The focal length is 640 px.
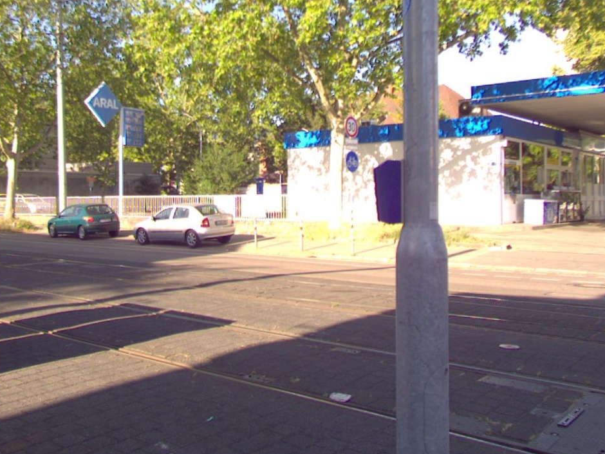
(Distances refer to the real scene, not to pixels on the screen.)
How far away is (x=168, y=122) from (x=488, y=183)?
42032mm

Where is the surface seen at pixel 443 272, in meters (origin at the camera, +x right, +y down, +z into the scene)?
(2.97, 0.91, 14.04)

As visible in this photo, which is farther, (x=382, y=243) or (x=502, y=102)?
(x=502, y=102)

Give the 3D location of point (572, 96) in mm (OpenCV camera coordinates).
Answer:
(8853, -4199, 21761)

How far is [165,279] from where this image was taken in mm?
10972

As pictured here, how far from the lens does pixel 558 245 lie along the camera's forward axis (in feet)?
61.0

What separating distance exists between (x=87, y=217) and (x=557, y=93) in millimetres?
17834

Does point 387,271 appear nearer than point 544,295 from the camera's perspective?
No

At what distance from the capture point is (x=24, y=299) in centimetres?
877

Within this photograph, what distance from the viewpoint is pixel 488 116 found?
76.5 feet

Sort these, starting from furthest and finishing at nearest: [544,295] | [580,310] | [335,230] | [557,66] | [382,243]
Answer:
[557,66] > [335,230] > [382,243] > [544,295] > [580,310]

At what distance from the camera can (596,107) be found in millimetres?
25214

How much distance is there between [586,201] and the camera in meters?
32.5

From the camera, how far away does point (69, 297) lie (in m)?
9.01

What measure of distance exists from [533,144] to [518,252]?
32.8 ft

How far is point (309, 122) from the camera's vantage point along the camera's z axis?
197ft

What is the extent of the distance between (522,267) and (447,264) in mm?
1726

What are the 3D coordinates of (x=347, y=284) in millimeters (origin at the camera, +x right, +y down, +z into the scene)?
(694, 881, 10320)

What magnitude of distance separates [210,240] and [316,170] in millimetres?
8345

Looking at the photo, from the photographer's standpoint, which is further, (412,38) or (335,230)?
(335,230)

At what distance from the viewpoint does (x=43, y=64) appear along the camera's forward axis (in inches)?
1223

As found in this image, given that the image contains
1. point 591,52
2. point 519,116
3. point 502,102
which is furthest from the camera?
point 591,52

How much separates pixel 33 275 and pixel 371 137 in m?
17.1
